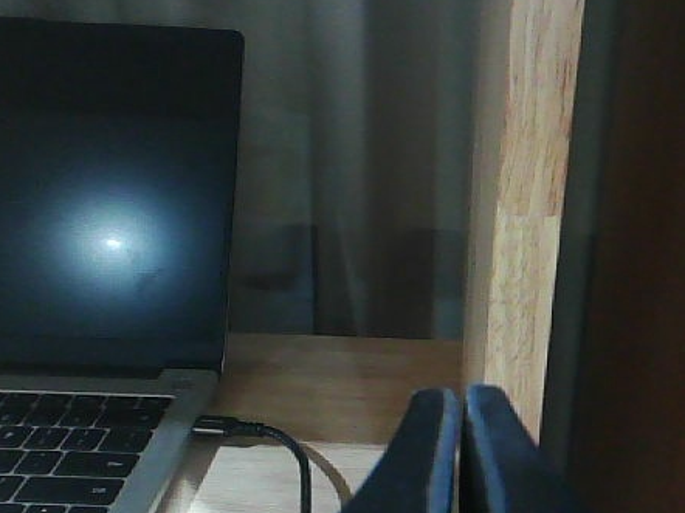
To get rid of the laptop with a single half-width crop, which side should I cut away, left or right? left
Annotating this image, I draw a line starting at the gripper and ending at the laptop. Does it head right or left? left
